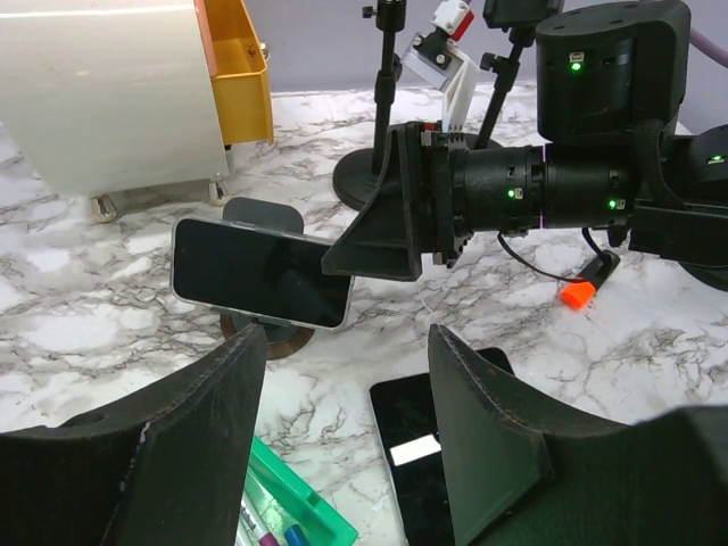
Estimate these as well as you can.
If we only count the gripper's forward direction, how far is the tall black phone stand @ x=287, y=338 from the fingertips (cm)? 14.7cm.
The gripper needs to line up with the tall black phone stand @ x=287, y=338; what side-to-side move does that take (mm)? Left 69mm.
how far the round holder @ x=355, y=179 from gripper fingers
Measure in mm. 426mm.
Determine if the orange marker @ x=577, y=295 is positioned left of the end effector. No.
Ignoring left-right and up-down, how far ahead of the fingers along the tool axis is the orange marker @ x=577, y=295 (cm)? 21.6cm.
